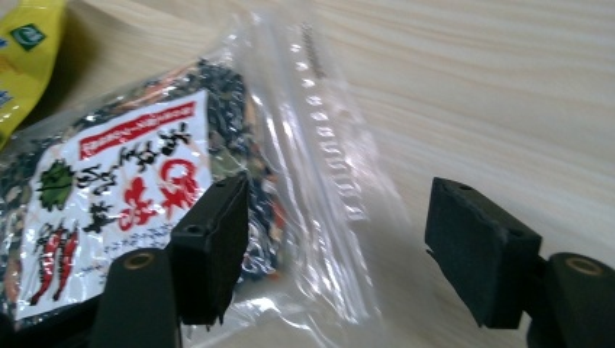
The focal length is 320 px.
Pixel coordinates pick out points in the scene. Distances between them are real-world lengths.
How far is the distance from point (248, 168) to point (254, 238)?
3.4cm

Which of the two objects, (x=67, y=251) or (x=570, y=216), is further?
(x=67, y=251)

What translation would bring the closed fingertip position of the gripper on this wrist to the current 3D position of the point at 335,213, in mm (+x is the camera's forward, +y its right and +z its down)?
(35, 4, 12)

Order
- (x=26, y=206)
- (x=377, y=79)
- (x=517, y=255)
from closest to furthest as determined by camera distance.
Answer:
(x=517, y=255)
(x=377, y=79)
(x=26, y=206)

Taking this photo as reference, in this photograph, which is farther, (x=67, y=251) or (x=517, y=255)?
(x=67, y=251)

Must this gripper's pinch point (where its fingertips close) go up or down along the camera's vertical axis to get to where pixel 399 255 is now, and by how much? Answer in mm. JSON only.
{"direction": "down", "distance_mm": 28}

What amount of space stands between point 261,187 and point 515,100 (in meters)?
0.12

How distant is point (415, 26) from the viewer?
168 millimetres

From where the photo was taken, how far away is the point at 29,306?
6.38 inches

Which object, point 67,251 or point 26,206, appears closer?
point 67,251

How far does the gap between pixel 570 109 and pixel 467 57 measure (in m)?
0.05

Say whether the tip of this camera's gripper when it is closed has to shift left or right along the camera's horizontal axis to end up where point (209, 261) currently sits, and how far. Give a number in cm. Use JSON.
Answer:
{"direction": "left", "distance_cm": 3.0}

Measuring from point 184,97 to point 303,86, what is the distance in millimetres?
69

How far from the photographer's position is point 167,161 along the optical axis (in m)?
0.16

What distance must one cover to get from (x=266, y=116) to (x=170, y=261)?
0.12 meters

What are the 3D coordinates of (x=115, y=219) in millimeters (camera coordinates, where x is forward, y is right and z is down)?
(162, -99, 24)

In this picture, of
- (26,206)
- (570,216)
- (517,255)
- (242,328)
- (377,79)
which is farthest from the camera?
(26,206)

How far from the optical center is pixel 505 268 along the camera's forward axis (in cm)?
6.7

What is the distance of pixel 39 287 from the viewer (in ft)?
0.54

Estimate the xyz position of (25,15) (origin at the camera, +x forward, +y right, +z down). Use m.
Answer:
(0.262, -0.235, -0.132)

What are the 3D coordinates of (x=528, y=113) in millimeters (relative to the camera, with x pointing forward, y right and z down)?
(137, 97, -26)

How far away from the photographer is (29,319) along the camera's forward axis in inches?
6.29

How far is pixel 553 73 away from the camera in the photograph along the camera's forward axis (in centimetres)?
13.9

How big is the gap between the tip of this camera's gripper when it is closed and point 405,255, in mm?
47

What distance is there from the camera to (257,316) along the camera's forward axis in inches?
5.57

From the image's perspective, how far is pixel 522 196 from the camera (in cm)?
12.7
